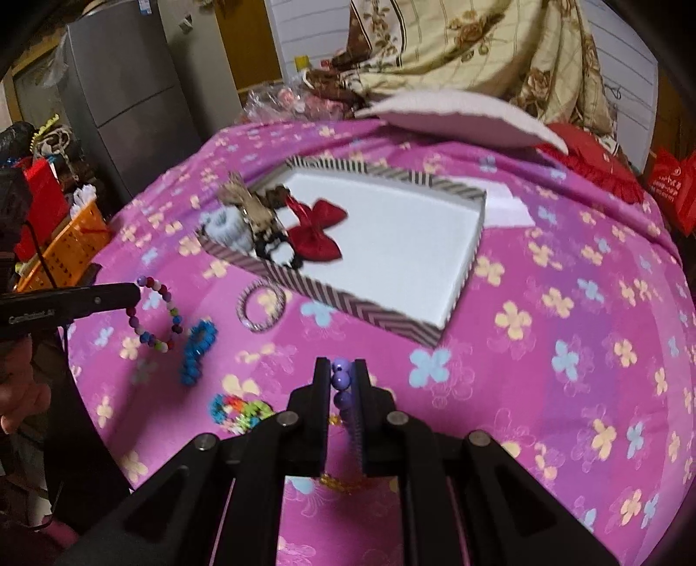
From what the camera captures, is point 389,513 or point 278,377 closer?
point 389,513

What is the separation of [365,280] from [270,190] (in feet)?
0.731

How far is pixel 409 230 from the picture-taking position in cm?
30.9

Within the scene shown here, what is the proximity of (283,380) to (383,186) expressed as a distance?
0.310m

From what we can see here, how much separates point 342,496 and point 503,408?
0.142 m

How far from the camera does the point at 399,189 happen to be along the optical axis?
364 mm

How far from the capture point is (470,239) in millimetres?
286

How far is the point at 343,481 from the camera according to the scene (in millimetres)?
160

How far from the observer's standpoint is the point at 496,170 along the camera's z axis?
0.392 metres

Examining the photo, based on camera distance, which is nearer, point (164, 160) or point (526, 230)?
point (526, 230)

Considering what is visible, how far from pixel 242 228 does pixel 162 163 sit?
4.290 ft

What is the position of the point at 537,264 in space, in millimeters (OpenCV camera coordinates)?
(242, -40, 252)

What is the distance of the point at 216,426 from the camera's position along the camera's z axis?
0.649 ft

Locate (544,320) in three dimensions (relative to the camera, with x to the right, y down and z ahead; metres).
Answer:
(0.212, 0.023, 0.208)

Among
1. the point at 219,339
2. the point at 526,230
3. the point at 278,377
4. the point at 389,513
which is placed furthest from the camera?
the point at 526,230

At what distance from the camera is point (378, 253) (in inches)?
11.56

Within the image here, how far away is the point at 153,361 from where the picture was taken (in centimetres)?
24.9
